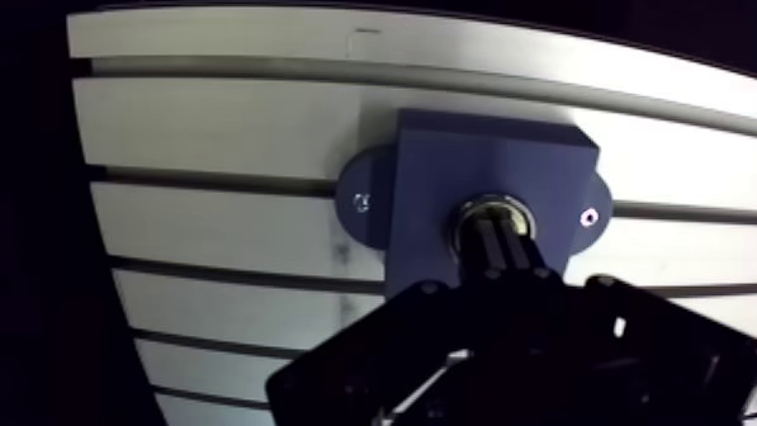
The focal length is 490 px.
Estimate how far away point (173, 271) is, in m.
0.221
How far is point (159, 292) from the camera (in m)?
0.223
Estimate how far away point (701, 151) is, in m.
0.200
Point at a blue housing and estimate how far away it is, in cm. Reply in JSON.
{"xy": [419, 178], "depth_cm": 17.3}
